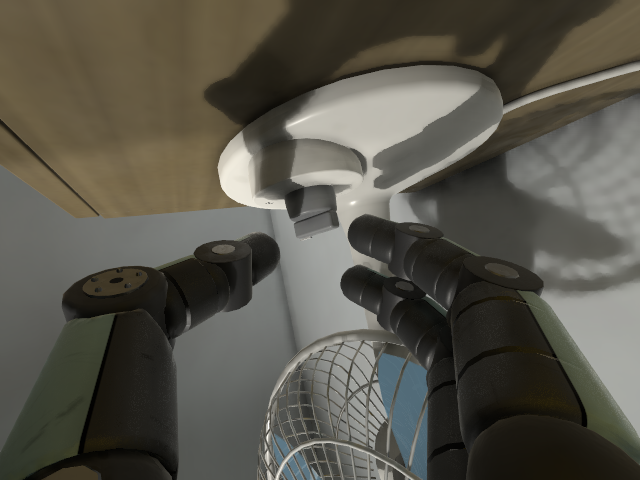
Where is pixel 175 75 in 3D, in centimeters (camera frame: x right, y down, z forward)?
(-5.6, -6.3, 10.8)

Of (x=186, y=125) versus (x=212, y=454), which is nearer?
(x=186, y=125)

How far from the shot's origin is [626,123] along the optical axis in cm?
23.1

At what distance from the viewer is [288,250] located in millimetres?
969

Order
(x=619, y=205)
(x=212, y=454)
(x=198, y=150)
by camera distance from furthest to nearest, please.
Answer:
(x=212, y=454) → (x=619, y=205) → (x=198, y=150)

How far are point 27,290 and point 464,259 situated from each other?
106.7cm

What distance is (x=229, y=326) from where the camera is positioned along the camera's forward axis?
0.95 metres

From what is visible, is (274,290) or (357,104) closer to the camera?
(357,104)

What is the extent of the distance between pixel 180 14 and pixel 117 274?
0.08 metres

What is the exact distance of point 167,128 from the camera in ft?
0.46

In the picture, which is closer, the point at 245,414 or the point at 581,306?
the point at 581,306

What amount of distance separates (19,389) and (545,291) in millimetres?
1135

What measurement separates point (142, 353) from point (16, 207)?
1.07 metres

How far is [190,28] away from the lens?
90 millimetres

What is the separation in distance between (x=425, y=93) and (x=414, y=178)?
87 millimetres

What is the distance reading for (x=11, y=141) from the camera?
0.420 ft

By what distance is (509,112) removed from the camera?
0.683ft

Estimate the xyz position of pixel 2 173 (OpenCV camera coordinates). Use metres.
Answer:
(-0.874, -0.183, 0.768)

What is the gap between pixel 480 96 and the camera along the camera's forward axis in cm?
14.4

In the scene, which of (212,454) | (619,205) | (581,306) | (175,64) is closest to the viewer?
(175,64)

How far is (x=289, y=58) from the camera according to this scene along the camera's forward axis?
0.11m

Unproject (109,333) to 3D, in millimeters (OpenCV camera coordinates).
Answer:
(-51, 23, 68)

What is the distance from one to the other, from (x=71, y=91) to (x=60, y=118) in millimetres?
21
